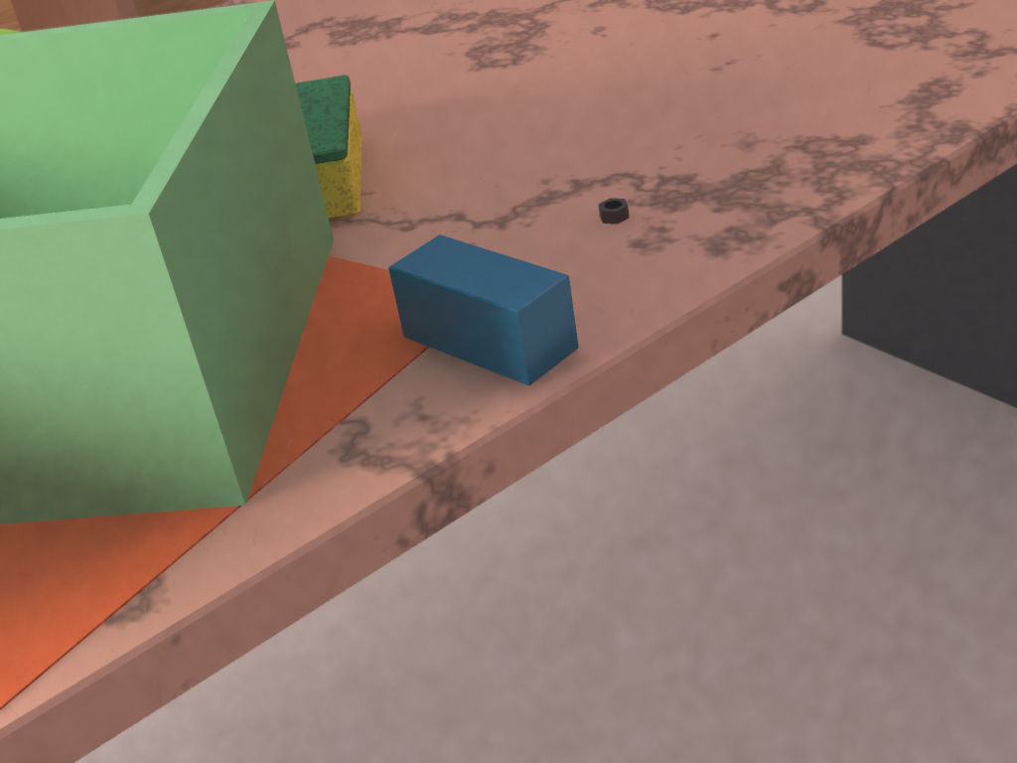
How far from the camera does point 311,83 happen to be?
2.365ft

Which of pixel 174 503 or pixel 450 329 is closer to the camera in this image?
pixel 174 503

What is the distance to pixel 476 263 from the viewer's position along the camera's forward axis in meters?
0.533

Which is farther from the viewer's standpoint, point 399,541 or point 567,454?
point 567,454

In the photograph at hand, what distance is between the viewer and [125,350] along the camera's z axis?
1.461 feet

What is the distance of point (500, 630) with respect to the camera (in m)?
1.372

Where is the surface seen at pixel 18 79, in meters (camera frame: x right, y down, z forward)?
(-0.222, -0.136, 0.598)

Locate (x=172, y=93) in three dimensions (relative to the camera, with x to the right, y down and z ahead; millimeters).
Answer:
(-152, -130, 598)

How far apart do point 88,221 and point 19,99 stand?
22.1 cm

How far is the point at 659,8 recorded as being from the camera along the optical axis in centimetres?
85.0

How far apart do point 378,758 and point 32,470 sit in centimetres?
84.5

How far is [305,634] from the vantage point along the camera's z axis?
4.622ft

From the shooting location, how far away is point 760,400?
163.3cm

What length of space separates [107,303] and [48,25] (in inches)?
90.73

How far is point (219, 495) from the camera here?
0.480 meters

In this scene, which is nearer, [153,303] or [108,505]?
[153,303]

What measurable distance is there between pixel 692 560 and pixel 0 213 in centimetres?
93.7
